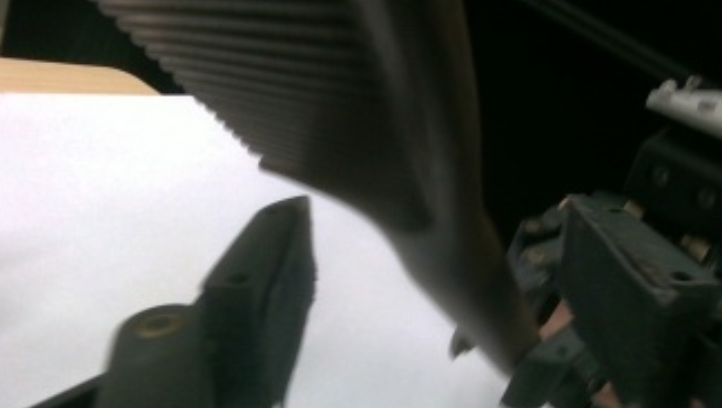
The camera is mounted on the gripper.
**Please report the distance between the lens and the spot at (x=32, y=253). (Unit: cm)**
26.3 cm from the camera.

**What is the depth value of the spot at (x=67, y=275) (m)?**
Maybe 0.262 m.

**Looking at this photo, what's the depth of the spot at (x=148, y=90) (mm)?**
The spot at (x=148, y=90) sits about 563 mm away.

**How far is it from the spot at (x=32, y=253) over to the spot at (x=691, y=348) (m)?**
That's roughly 0.295 m.

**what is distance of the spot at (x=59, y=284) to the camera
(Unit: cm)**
The depth is 25.3 cm.

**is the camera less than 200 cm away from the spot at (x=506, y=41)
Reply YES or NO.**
YES

